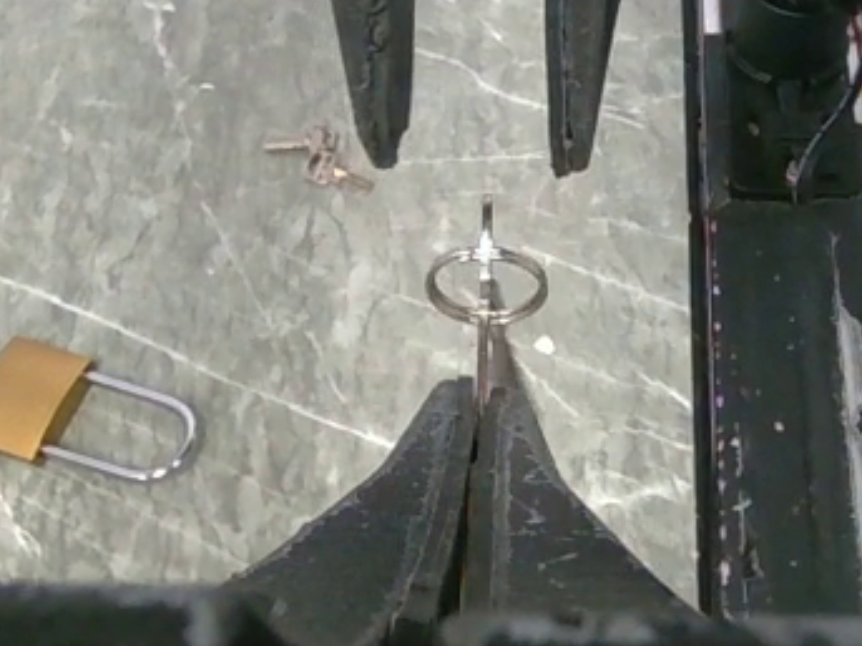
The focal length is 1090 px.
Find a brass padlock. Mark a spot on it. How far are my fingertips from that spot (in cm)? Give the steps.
Where the fingertips would meet: pixel (488, 411), depth ≈ 14.9 cm
Brass padlock: pixel (28, 395), depth ≈ 52.3 cm
Ahead = object depth - fingertip depth = 52.3 - 14.9 = 37.4 cm
Right of the fingertips ≈ -23.8 cm
Down from the fingertips ≈ 3.7 cm
Distance = √(ahead² + right² + down²) = √(37.4² + (-23.8)² + 3.7²) = 44.5 cm
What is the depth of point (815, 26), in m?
0.560
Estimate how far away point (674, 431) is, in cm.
51.5
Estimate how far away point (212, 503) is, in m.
0.507
